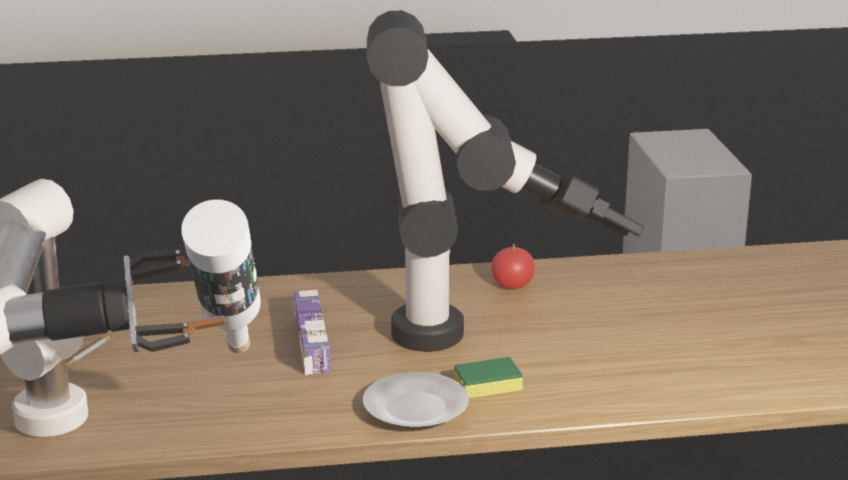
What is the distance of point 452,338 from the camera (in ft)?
7.208

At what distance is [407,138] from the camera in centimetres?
207.3

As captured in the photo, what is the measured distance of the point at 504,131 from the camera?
213.0 centimetres

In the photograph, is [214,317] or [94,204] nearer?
[214,317]

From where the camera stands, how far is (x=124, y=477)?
1.923m

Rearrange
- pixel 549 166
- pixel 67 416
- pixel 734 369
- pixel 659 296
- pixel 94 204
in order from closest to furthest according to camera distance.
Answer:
pixel 67 416 → pixel 734 369 → pixel 659 296 → pixel 94 204 → pixel 549 166

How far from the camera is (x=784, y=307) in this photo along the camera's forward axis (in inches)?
91.65

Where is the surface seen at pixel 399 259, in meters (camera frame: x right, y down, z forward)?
(-0.079, 0.063, 4.615)

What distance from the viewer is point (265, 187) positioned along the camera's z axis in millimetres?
5180

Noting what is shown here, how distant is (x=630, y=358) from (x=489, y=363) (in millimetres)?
228

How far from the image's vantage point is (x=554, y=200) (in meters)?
2.135

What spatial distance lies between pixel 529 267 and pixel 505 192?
1967 mm

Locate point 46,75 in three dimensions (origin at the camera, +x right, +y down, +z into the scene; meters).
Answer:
(-1.687, -0.735, 6.401)

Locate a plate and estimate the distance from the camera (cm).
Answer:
[416,399], 205.7 cm

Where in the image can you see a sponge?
(489, 377)

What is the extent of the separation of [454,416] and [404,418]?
7.3 centimetres

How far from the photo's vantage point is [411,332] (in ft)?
7.165

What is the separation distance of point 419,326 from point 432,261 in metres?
0.110

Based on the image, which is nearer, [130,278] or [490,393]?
[130,278]
